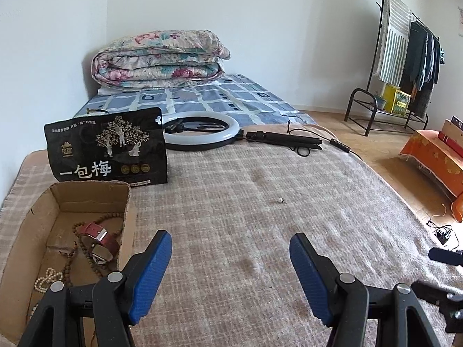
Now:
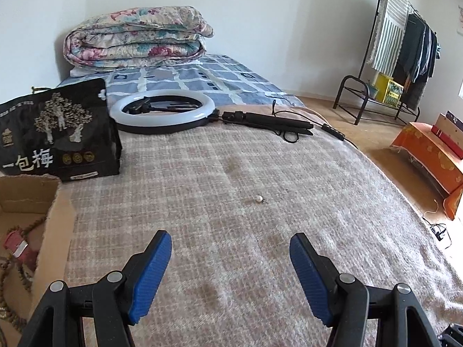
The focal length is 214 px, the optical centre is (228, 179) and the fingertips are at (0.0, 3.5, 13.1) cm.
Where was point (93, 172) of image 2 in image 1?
[147, 181]
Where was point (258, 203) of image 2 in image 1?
[279, 203]
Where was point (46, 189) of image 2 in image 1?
[113, 192]
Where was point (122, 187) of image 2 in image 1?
[173, 192]
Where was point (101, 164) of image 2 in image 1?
[154, 174]
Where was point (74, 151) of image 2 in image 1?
[132, 163]
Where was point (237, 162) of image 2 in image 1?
[261, 173]
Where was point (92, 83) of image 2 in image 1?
[149, 111]
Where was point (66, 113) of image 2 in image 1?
[126, 133]
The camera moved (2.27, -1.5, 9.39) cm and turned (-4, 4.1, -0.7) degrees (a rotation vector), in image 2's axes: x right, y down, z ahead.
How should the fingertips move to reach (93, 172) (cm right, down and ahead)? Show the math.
Same point in image 1: (147, 181)
Lens distortion: too large to triangulate
Depth by eye: about 27.3 cm
Right of the camera: about -20.1 cm
Down from the camera: about -1.1 cm
From the fingertips = (right, down, depth) - fingertips = (-20.1, -1.1, 27.3) - (0.0, 3.5, 13.1) = (-20.1, -4.6, 14.2) cm
Would the fingertips close on that exact spot? no
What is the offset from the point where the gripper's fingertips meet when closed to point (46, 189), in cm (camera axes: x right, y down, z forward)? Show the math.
Same point in image 1: (113, 192)
Lens distortion: too large to triangulate
Depth by eye: about 18.7 cm
Right of the camera: about -22.0 cm
Down from the camera: about 1.2 cm
From the fingertips = (right, down, depth) - fingertips = (-22.0, 1.2, 18.7) - (0.0, 3.5, 13.1) = (-22.0, -2.3, 5.6) cm
Would the fingertips close on that exact spot? no
